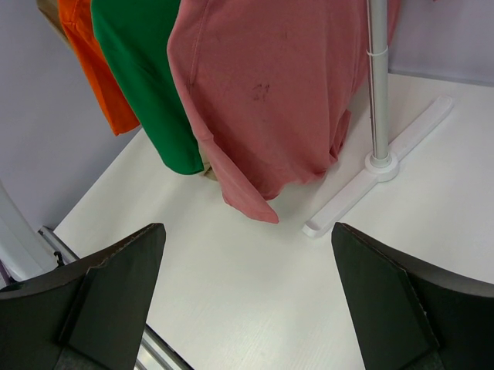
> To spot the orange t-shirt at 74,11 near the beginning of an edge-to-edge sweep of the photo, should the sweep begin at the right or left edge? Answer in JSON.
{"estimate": "left"}
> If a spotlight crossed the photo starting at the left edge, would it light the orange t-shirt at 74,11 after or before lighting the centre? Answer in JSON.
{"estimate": "before"}
